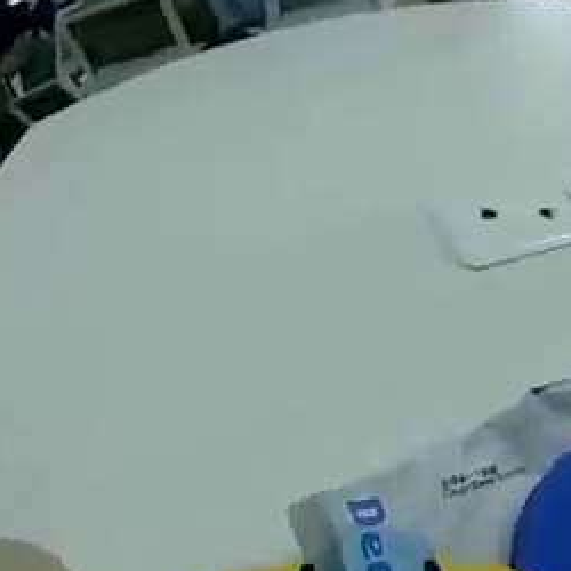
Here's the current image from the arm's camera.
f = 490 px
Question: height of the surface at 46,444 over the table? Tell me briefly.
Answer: It's 0.0 inches up.

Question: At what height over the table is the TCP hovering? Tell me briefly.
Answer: The tips are 1.5 inches up.

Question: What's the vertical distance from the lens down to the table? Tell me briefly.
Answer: It's 6.5 inches up.

